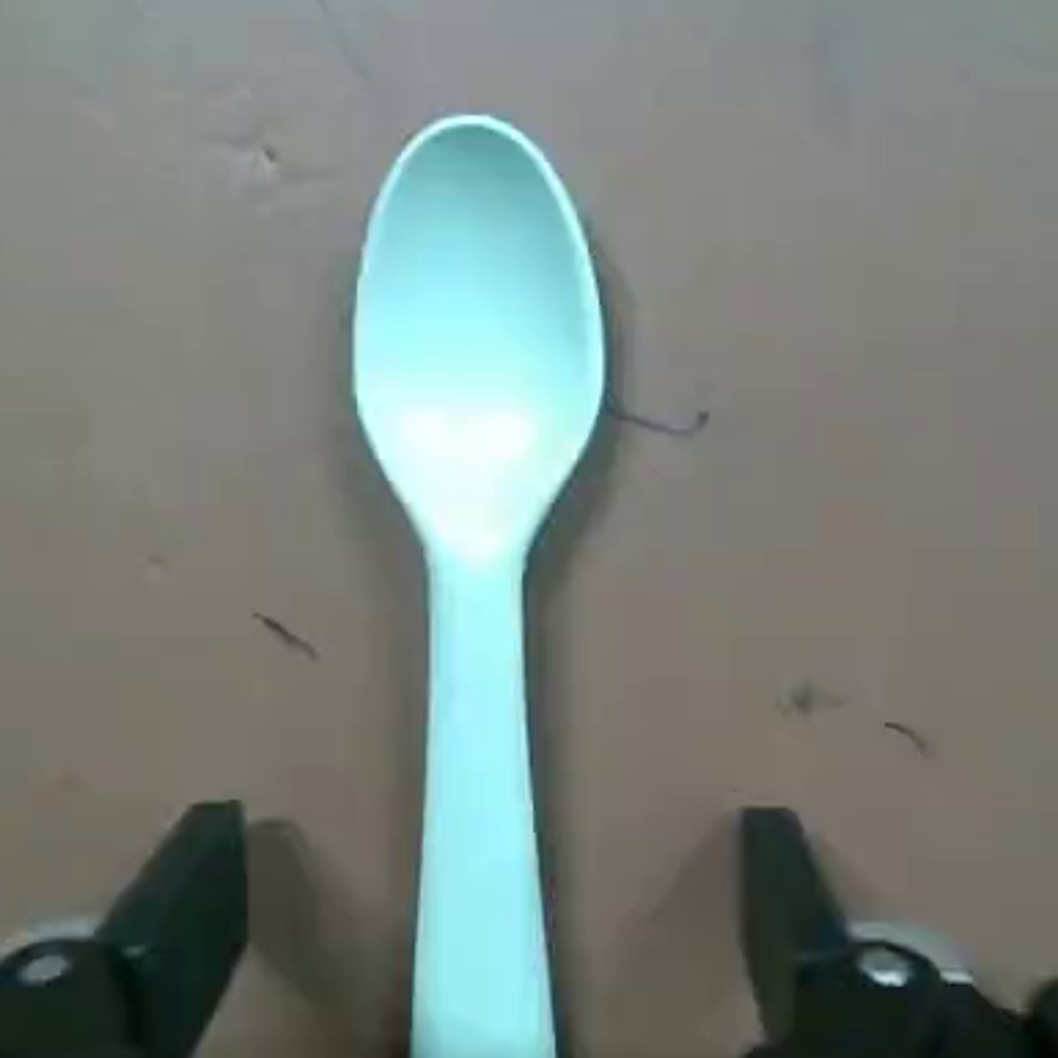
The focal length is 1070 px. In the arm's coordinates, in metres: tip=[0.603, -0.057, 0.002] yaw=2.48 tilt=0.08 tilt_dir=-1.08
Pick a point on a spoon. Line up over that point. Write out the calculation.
Spoon: at (474, 432)
Where the gripper would land: (500, 836)
Offset right in the picture ≈ -0.001 m
Offset up in the picture ≈ 0.060 m
Picture right, in the arm's axes = (cos(yaw), sin(yaw)) = (cos(2.48), sin(2.48)) = (-0.789, 0.614)
Picture up, in the arm's axes = (-sin(yaw), cos(yaw)) = (-0.614, -0.789)
Move = offset right × picture right + offset up × picture up = -0.001 × (-0.789, 0.614) + 0.060 × (-0.614, -0.789) = (-0.036, -0.048) m
Target = tip + move = (0.603, -0.057) + (-0.036, -0.048) = (0.567, -0.105) m
Distance to move = √((-0.036)² + (-0.048)²) = 0.060 m
Lined up before the move (within 0.02 m)? 0.060 ≥ 0.02, so no
